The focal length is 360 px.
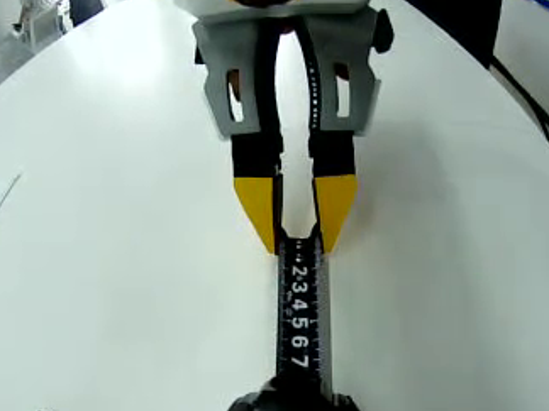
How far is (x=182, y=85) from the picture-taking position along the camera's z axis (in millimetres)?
421

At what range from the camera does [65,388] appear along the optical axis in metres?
0.165

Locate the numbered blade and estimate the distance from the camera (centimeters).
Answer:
(299, 317), 17.1 centimeters

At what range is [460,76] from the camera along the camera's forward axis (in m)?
0.380

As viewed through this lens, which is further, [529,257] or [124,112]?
[124,112]

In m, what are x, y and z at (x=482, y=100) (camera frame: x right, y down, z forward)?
(0.220, -0.128, 0.336)

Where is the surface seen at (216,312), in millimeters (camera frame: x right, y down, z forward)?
(-33, 58, 190)

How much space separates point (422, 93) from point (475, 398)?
305 mm

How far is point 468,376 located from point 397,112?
0.248 meters

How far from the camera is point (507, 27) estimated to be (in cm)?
151.0

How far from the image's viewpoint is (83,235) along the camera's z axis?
0.253m

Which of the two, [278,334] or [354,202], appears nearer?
[278,334]

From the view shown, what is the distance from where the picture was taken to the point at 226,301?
194mm

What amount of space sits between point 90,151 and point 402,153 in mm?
304

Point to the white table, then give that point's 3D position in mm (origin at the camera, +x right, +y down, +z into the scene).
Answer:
[78, 219], at (-163, 3, 268)

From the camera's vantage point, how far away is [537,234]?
20.3 centimetres

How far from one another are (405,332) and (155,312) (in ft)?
0.466

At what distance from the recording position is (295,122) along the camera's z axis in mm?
317

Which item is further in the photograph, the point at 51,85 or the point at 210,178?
the point at 51,85
